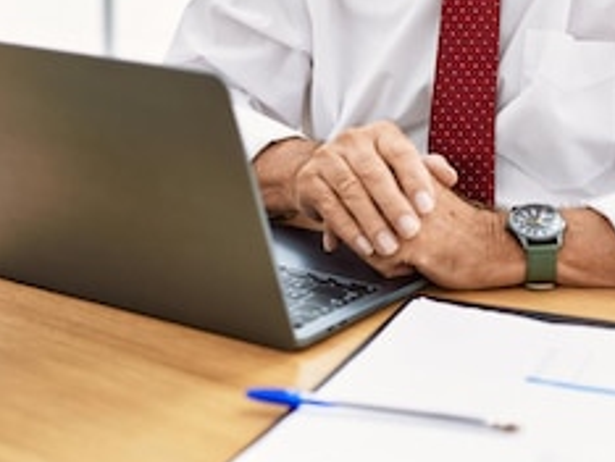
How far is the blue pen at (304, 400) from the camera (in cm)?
100.8
